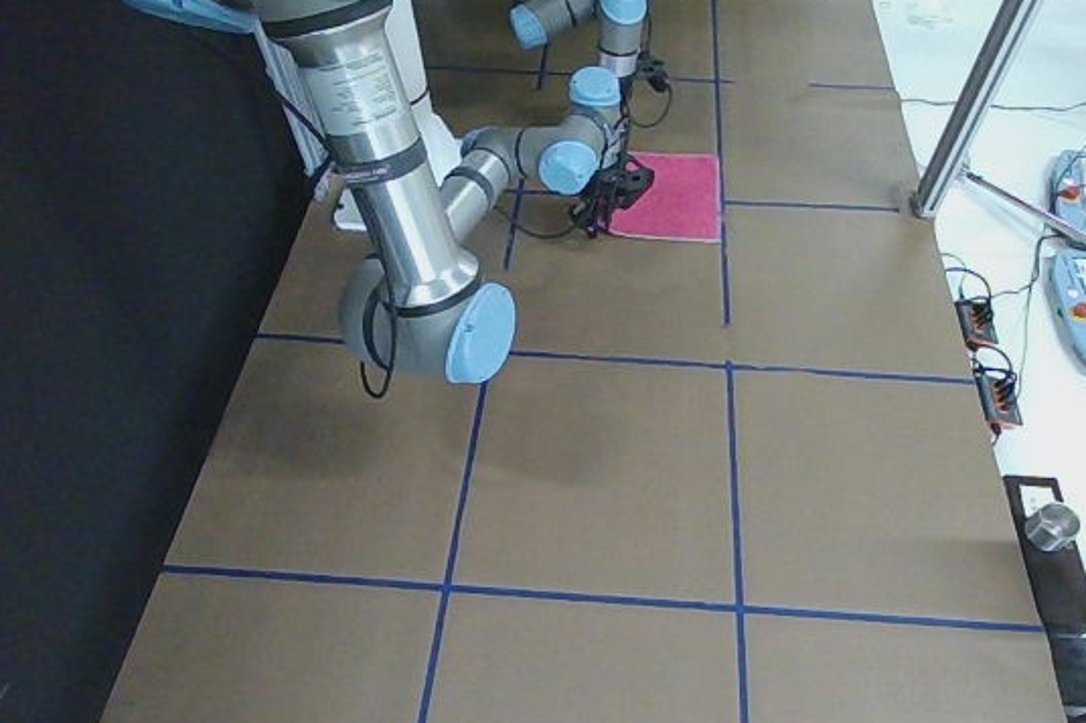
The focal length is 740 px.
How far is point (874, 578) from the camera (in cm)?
103.1
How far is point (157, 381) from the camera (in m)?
1.149
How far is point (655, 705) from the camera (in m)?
0.934
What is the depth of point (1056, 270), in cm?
146.9
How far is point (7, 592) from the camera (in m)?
0.877
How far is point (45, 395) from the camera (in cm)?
90.1
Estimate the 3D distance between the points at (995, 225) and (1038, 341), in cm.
31.0
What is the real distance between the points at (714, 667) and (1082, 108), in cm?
168.8
